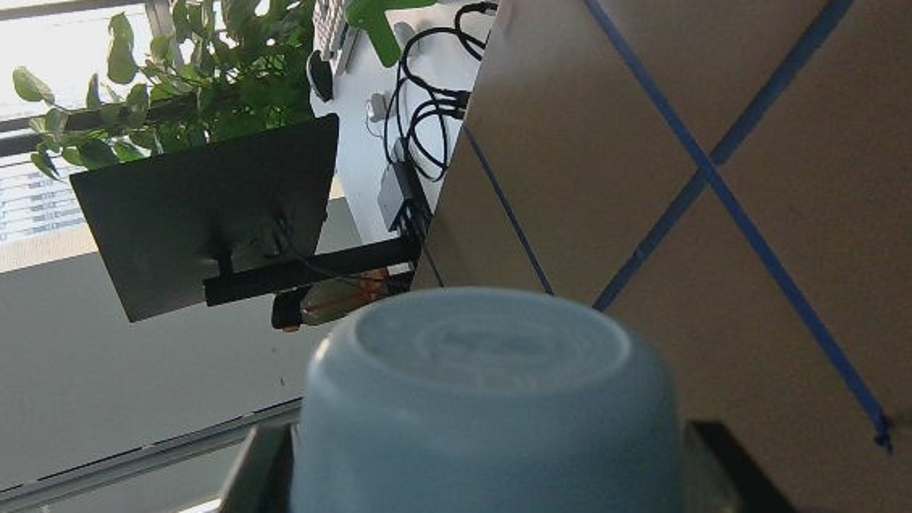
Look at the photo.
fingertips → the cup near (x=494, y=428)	0.043 m
